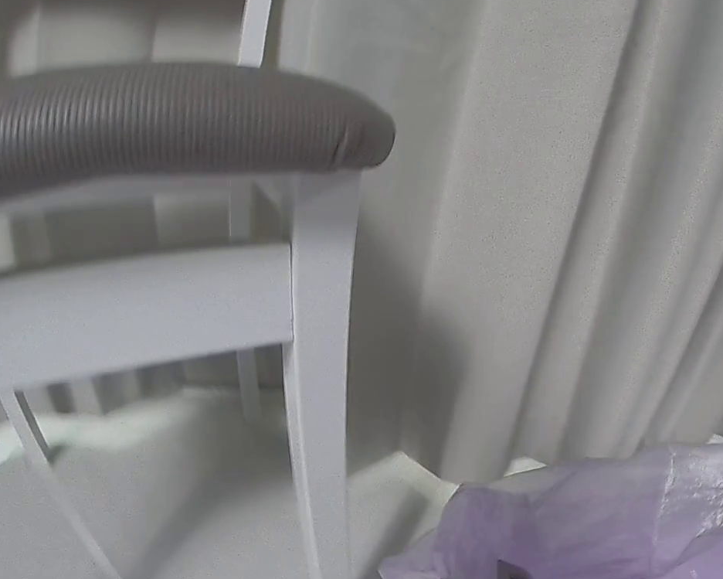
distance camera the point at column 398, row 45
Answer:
about 0.32 meters
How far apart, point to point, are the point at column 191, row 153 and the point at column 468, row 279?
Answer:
about 0.33 meters
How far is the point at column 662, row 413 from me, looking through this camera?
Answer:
about 0.42 meters
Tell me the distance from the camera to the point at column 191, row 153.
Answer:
about 0.11 meters
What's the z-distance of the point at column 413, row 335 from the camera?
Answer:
about 0.47 meters
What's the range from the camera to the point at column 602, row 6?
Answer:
about 0.27 meters
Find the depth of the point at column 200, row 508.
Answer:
about 0.47 meters
